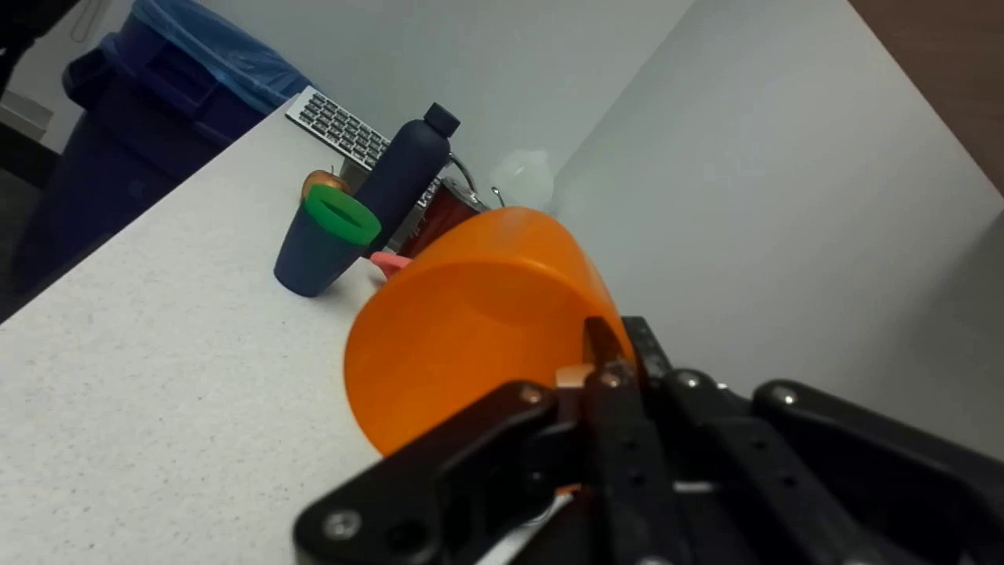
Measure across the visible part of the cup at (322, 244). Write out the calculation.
Actual size ≈ 6.8 cm
Edges: (291, 222), (350, 264)
Apparent size = √((350 - 291)² + (264 - 222)²) = 72 px
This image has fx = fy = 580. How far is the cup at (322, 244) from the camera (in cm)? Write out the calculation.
Distance = focal length × actual size / apparent size = 580 × 6.8 / 72 = 54.8 cm
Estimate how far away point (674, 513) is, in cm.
7.9
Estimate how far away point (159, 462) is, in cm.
31.1
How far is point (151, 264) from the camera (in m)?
0.45
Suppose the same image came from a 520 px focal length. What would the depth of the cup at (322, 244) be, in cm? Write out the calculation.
Distance = focal length × actual size / apparent size = 520 × 6.8 / 72 = 49.1 cm
